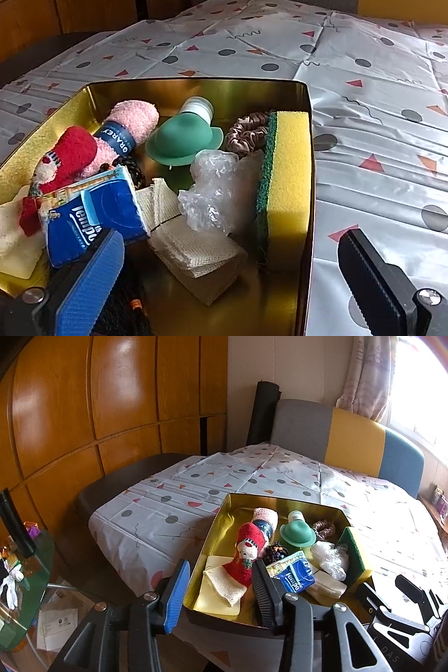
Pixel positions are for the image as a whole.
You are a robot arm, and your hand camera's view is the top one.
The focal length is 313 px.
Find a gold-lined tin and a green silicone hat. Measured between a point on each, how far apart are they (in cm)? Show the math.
Gold-lined tin: at (224, 327), depth ≈ 17.7 cm
Green silicone hat: at (184, 139), depth ≈ 28.1 cm
Offset in the image plane ≈ 12.9 cm
Depth offset = 28.1 − 17.7 = 10.4 cm
Straight-line distance = √(offset in the image plane² + depth offset²) = √(12.9² + 10.4²) = 16.6 cm
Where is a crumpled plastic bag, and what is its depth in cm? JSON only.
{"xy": [215, 192], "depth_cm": 20.4}
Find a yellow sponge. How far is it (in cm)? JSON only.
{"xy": [288, 167], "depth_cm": 19.1}
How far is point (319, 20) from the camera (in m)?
0.623
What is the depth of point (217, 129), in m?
0.303
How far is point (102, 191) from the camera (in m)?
0.200
